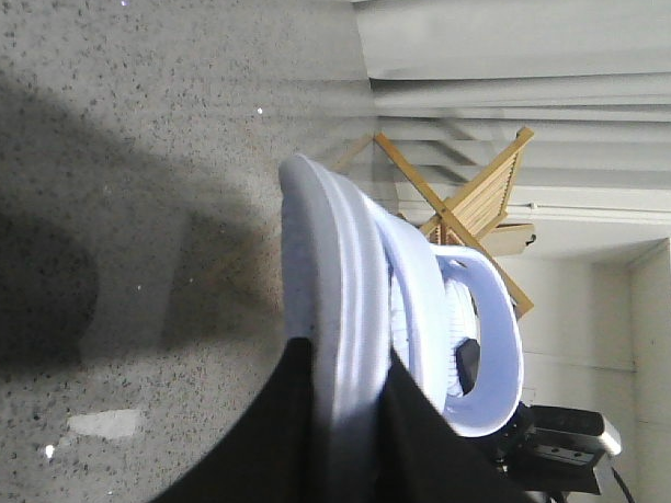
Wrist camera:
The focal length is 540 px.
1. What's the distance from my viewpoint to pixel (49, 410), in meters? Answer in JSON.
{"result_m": 0.217}
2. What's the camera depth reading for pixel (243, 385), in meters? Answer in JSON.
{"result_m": 0.424}
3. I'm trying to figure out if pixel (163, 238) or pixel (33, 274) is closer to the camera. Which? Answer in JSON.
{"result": "pixel (33, 274)"}
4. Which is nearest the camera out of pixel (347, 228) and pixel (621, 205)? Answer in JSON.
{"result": "pixel (347, 228)"}
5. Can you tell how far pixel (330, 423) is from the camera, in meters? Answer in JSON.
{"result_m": 0.088}
